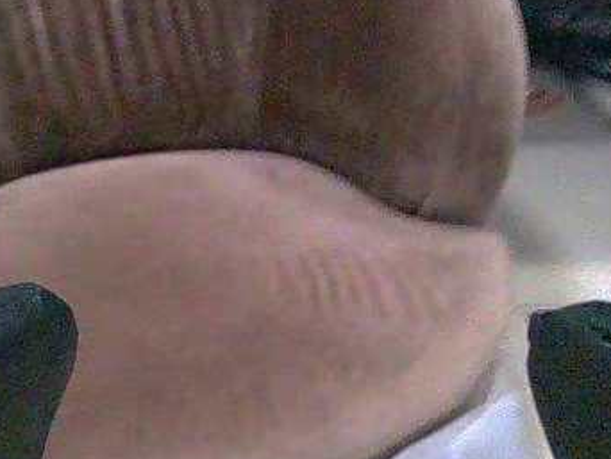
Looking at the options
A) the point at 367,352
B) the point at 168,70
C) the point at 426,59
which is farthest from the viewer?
the point at 168,70

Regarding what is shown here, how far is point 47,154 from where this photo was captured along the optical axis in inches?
35.01

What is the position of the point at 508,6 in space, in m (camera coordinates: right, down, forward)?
(0.195, -0.215, 0.740)

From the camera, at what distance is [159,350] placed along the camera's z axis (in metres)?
0.608

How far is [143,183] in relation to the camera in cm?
84.7

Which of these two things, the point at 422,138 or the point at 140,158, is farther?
the point at 140,158

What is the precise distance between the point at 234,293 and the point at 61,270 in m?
0.178

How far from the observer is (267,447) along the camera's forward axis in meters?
0.550

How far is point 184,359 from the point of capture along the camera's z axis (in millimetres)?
601

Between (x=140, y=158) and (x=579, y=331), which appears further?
(x=140, y=158)

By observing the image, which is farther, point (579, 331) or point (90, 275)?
point (90, 275)

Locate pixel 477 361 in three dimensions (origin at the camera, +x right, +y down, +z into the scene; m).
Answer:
(0.151, 0.119, 0.654)

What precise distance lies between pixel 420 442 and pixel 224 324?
193 mm

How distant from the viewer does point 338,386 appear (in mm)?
594

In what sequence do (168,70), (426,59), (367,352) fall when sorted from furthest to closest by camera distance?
(168,70)
(426,59)
(367,352)

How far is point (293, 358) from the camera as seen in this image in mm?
611

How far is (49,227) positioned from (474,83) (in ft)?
1.516

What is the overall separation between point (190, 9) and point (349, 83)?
21.1cm

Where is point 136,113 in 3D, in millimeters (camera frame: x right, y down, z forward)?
(-210, -142, 894)

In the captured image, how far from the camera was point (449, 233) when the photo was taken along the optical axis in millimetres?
792

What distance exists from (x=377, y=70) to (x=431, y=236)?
0.182 m

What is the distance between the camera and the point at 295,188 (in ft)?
2.779

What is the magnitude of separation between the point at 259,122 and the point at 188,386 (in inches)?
16.52
